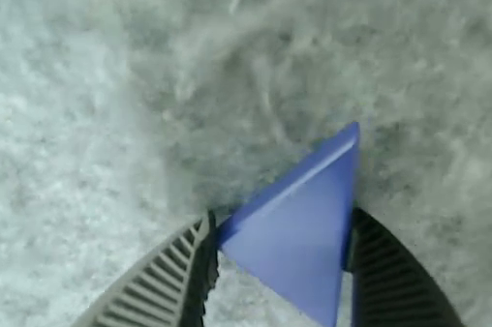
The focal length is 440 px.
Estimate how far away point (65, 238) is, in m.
0.123
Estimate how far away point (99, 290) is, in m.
0.134
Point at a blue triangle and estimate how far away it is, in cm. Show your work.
Pixel: (287, 236)
Endpoints: (236, 211), (348, 227)
Size in pixels = sqrt((348 - 236)^2 + (227 - 211)^2) = 113 px
Real size ≈ 3.0 cm
Depth = focal length * real size / size in pixels = 440 * 3.0 / 113 = 11.7 cm
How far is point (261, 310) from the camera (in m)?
0.142
